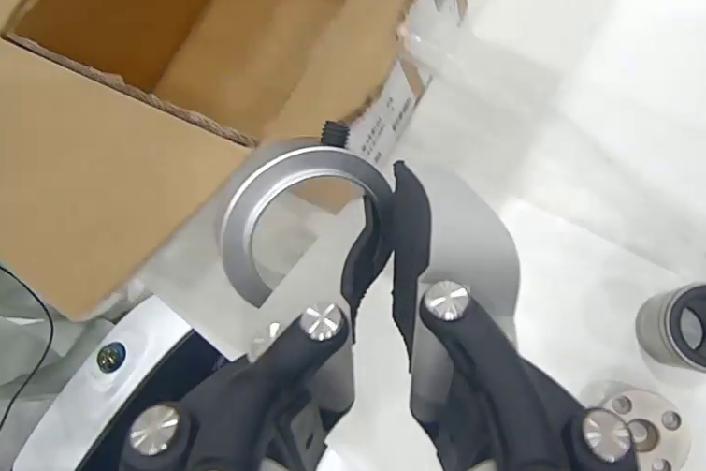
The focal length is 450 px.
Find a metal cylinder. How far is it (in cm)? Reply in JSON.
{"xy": [703, 325], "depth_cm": 29.5}
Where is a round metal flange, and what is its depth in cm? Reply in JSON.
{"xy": [280, 167], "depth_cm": 12.3}
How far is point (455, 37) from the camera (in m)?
0.43
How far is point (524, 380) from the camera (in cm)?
7.4
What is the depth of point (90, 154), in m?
0.26
